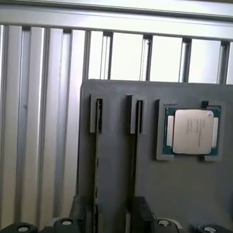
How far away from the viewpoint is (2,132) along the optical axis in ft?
0.796

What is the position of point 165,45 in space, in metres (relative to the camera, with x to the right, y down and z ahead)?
(0.048, -0.070, 0.263)

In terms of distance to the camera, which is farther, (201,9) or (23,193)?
(201,9)

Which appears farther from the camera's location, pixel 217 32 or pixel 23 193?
pixel 217 32

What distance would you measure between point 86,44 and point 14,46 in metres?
0.071

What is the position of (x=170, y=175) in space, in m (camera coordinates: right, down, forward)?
(0.054, 0.059, 0.259)

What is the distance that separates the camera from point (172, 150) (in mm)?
246

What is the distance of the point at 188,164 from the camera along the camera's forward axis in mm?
261

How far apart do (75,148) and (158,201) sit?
0.100 m

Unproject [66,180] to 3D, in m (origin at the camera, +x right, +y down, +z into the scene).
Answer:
(-0.050, 0.066, 0.252)

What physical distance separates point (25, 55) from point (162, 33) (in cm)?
13.8

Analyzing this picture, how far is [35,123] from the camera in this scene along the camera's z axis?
0.810 feet

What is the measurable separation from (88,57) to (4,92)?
90mm

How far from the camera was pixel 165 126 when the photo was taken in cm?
24.6

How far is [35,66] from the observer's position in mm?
246

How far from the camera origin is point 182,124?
245 millimetres

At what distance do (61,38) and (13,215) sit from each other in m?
0.185

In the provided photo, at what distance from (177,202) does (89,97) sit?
13.9 centimetres

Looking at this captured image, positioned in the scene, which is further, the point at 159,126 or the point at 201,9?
the point at 201,9

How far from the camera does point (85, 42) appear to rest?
0.253m

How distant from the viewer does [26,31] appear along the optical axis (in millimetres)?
248
